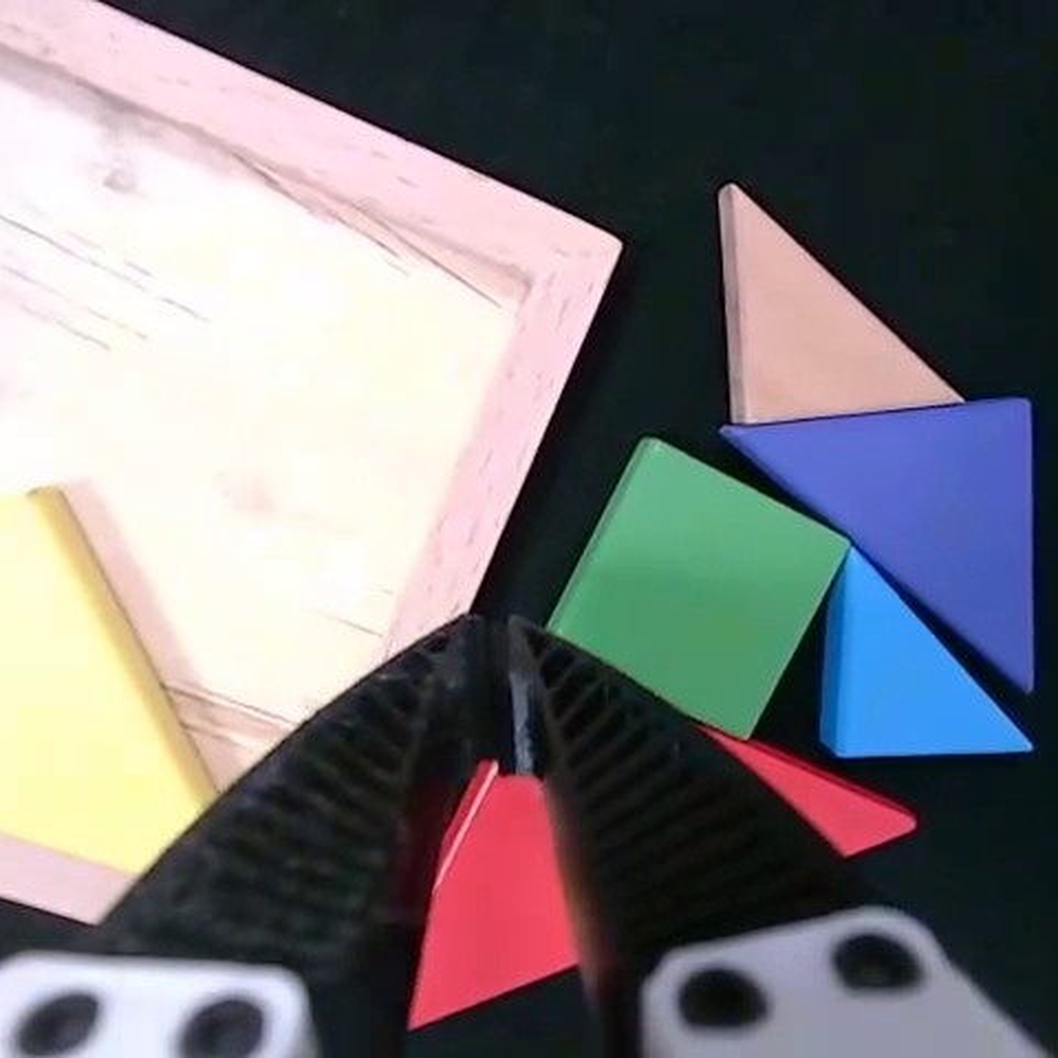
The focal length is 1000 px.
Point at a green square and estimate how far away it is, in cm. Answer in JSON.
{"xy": [697, 585], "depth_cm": 15.6}
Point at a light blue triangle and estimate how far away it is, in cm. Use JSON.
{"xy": [898, 695], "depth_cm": 16.4}
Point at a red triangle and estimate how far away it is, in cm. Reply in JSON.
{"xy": [854, 816], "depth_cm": 16.5}
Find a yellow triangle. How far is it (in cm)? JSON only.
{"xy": [25, 726], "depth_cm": 14.5}
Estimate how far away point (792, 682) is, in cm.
16.9
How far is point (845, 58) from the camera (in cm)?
15.5
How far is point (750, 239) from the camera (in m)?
0.154
